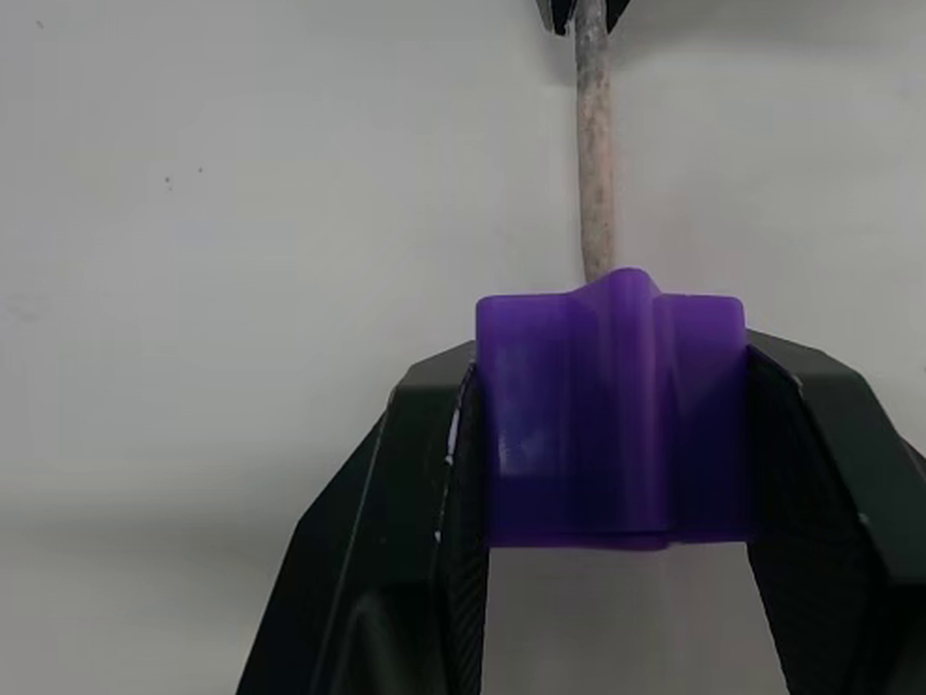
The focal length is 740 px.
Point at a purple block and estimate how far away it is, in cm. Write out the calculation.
Pixel: (613, 380)
Opposite edges: (609, 275), (616, 548)
Size in the image = √((616 - 609)² + (548 - 275)²) = 273 px
True size ≈ 2.9 cm
Distance = focal length · true size / size in the image = 740 · 2.9 / 273 = 7.9 cm
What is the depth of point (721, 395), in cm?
8.2
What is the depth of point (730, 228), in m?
0.109
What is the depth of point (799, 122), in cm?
11.6
